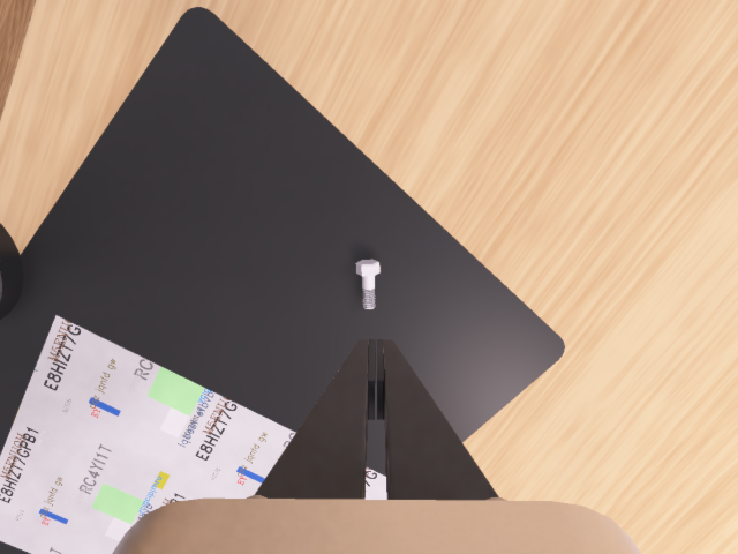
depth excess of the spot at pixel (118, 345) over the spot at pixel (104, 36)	56 mm.
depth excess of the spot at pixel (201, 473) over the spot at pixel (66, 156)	68 mm.
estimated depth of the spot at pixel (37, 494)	335 mm.
